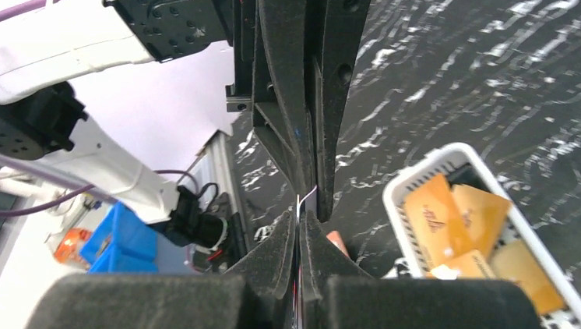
From the lens, the spot at pixel 340,22 is about 16.4 cm away.
From the lens, the spot at pixel 178,114 is about 82.4 cm away.
From the lens, the spot at pixel 427,170 is about 36.3 cm away.
From the lens, the spot at pixel 536,260 is about 27.0 cm away.
